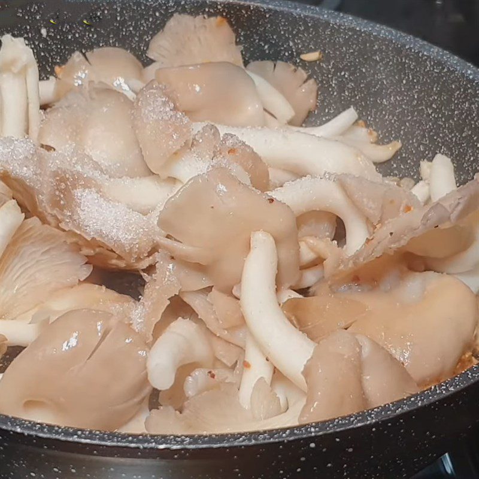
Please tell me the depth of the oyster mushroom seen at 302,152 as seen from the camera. About 49.8 centimeters
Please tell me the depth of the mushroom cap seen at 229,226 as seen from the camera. About 42.7 centimeters
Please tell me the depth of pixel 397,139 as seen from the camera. About 55.2 centimeters
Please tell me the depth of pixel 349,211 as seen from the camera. About 47.1 centimeters
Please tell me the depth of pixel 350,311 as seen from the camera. About 44.3 centimeters
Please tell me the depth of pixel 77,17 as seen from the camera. About 55.6 centimeters
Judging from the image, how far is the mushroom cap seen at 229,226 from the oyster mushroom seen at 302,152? About 8.5 centimeters
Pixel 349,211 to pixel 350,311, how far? About 5.0 centimeters
